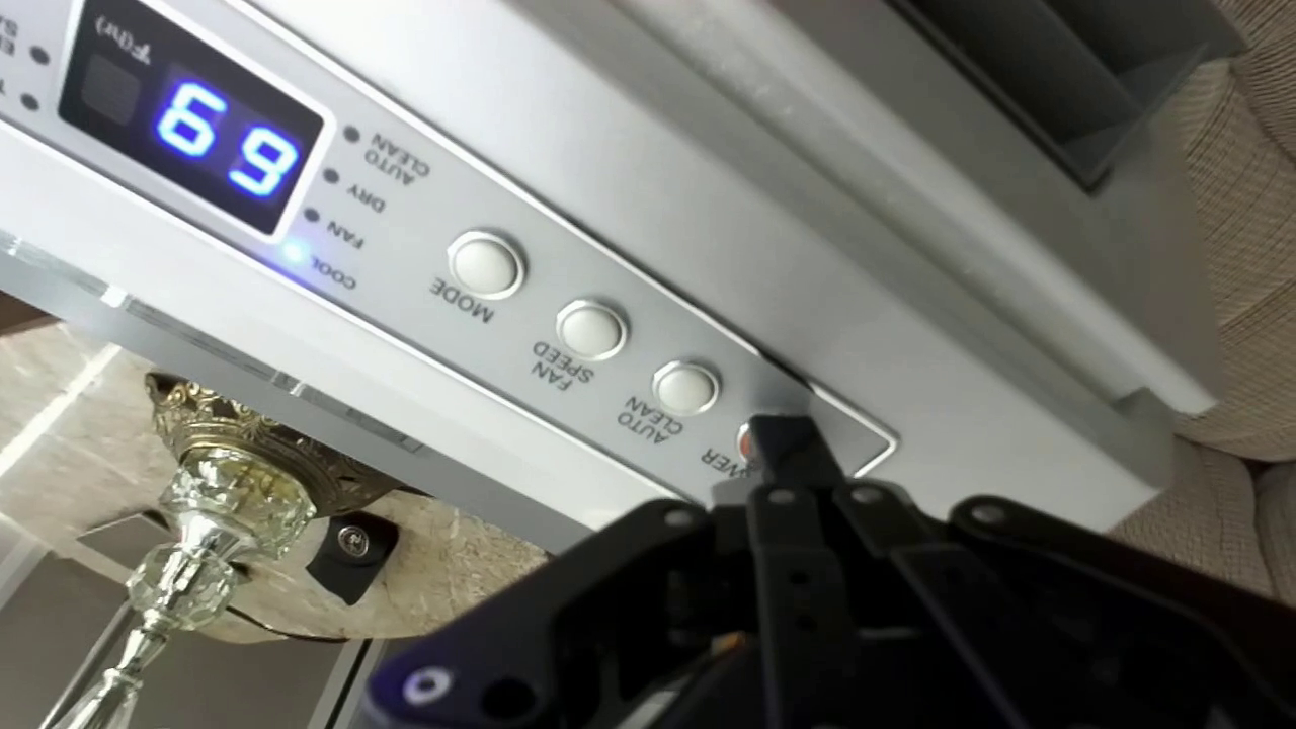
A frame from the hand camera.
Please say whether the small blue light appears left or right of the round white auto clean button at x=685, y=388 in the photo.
left
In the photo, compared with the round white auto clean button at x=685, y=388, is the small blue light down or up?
up
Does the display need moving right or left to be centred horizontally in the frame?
right
